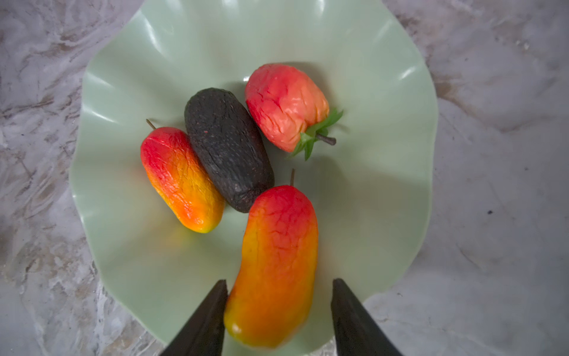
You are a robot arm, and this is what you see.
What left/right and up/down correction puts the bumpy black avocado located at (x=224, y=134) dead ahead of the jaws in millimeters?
left: 35 mm, up: 52 mm
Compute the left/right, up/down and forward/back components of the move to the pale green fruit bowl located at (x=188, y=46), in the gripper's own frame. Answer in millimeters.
left: 69 mm, up: 102 mm, forward: 119 mm
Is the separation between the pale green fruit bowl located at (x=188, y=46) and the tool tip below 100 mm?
no
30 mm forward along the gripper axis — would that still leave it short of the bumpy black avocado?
yes
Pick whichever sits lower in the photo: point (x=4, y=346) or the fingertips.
point (x=4, y=346)
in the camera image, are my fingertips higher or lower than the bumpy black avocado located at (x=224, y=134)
lower
